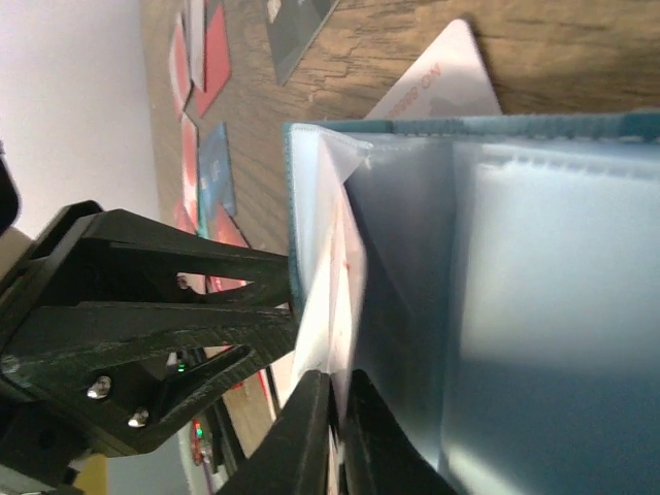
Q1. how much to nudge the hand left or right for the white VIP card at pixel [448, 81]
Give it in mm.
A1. right by 22 millimetres

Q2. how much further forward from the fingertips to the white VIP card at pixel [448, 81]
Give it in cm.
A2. 1.3 centimetres

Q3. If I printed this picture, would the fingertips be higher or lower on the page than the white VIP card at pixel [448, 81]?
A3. lower

